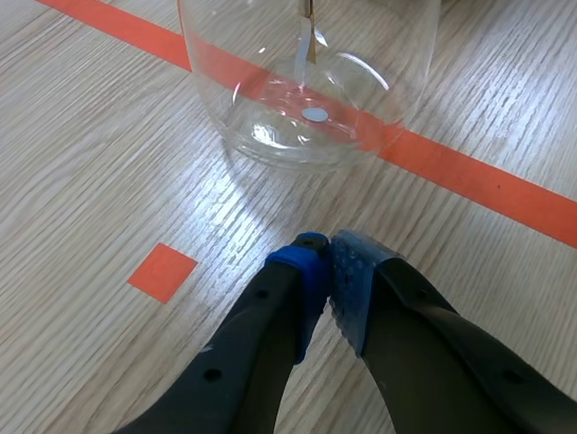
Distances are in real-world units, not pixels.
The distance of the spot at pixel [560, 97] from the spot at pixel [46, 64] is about 26 cm.
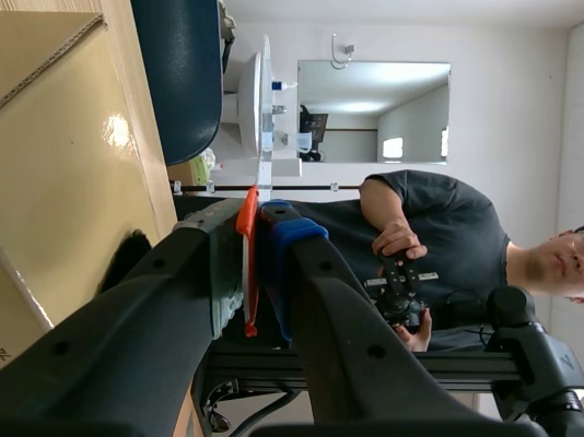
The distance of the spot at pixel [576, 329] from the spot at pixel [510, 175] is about 99 cm.
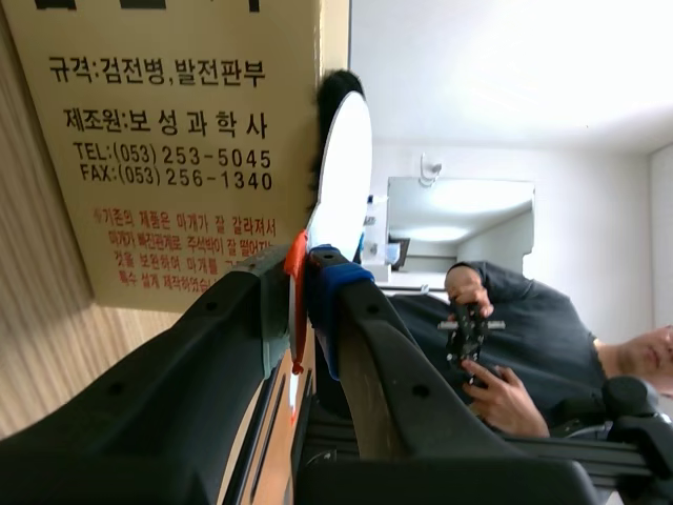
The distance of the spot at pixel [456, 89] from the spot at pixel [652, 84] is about 87 cm.
